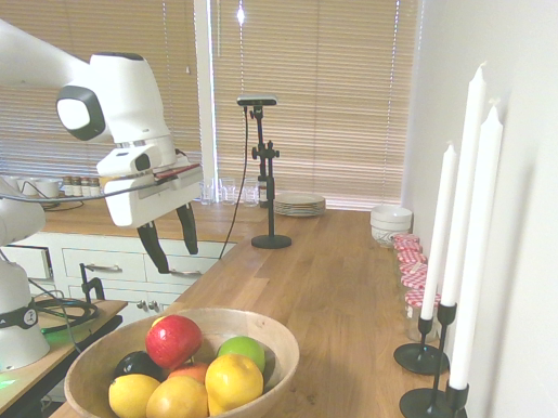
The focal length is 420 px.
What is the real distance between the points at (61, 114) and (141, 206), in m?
0.20
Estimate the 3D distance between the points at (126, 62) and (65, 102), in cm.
12.5
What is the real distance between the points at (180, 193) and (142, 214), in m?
0.10
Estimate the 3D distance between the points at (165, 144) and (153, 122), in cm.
3.6
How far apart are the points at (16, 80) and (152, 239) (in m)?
0.39
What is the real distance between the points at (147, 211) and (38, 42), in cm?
38.4
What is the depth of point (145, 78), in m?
0.65
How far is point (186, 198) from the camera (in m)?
0.78
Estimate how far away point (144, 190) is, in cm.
67.9
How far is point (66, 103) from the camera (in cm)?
66.2
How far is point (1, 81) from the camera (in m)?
0.74
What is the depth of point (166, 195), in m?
0.72
